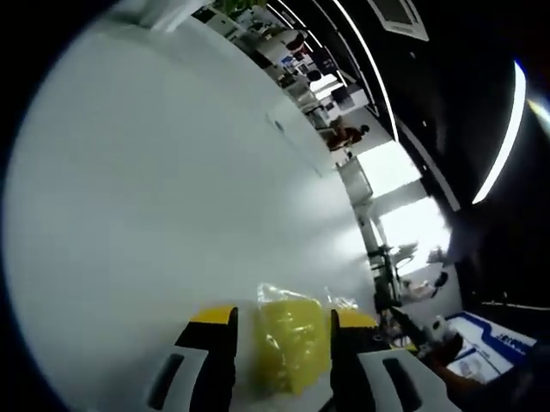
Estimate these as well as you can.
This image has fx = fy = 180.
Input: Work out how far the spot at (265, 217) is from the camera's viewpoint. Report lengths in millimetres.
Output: 230 millimetres
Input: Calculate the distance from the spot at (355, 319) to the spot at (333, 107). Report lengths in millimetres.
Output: 3978 millimetres
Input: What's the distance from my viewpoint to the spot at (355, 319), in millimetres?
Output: 89 millimetres
